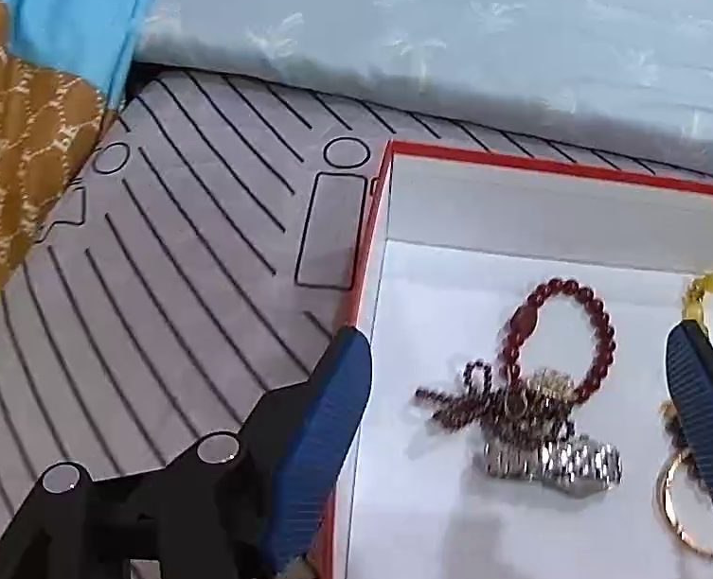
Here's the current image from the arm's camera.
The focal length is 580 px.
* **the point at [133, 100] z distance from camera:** 0.355 m
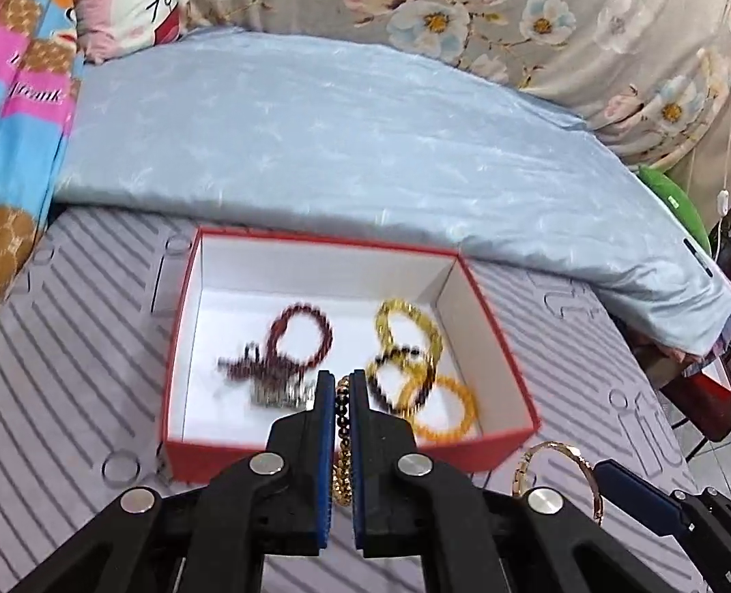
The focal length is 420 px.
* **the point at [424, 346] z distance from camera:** 0.362 m
